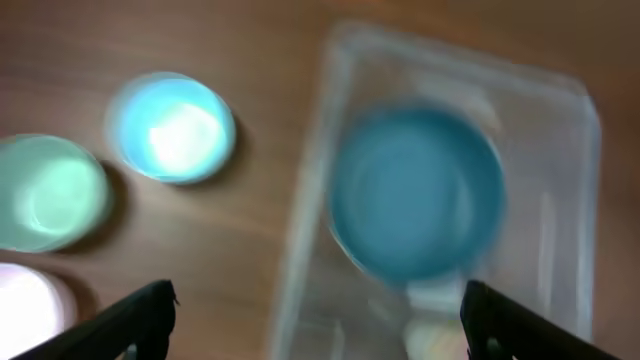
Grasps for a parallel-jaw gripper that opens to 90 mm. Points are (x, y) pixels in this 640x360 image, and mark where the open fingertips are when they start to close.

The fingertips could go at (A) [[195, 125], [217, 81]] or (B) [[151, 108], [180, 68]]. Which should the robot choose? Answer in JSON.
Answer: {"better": "A", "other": "finger_hits_object"}

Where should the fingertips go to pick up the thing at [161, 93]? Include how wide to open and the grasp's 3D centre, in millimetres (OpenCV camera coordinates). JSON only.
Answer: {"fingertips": [[200, 115], [223, 97]], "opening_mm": 35, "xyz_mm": [-134, -92, 398]}

